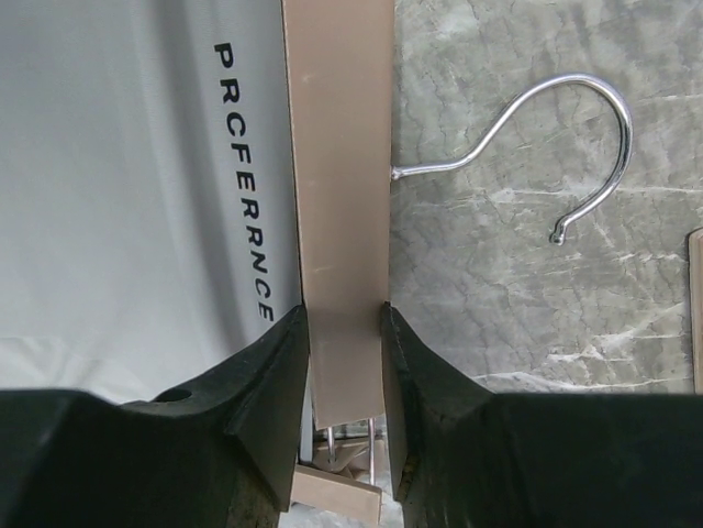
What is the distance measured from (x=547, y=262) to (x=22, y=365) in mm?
201

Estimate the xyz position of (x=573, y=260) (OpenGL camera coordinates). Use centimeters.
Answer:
(7.6, 0.1, -15.2)

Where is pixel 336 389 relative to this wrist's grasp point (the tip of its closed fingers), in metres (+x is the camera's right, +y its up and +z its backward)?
(-0.003, -0.027, -0.005)

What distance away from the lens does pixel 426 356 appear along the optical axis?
0.10 metres

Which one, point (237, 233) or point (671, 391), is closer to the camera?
point (237, 233)

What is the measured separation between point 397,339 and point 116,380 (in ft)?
0.41

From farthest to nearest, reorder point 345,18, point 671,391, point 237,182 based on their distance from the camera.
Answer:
1. point 671,391
2. point 237,182
3. point 345,18

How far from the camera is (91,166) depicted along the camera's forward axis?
132 millimetres

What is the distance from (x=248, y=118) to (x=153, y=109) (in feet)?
0.09

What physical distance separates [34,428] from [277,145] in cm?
10.8

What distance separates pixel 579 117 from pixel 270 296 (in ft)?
0.38

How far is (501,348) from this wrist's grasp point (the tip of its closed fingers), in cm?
6.6

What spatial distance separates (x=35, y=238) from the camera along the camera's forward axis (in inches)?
5.59

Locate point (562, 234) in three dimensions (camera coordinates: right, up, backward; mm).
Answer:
(70, 9, -148)

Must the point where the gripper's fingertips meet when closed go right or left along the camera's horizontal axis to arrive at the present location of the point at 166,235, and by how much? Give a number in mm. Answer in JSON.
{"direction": "left", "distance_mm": 59}

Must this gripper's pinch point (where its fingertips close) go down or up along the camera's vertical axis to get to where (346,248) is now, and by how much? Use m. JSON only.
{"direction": "up", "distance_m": 0.023}

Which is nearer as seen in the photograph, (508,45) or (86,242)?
(508,45)

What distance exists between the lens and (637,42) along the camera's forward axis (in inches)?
4.77

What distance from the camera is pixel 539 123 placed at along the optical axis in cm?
13.1

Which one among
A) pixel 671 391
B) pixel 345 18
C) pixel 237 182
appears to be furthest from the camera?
pixel 671 391

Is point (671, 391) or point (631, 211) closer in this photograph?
point (631, 211)

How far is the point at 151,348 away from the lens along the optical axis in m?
0.16

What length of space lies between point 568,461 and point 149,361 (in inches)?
6.64

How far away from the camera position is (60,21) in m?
0.12

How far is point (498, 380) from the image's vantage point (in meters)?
0.18

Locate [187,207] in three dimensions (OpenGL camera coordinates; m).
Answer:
(-0.056, 0.018, -0.139)

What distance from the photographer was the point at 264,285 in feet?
0.50
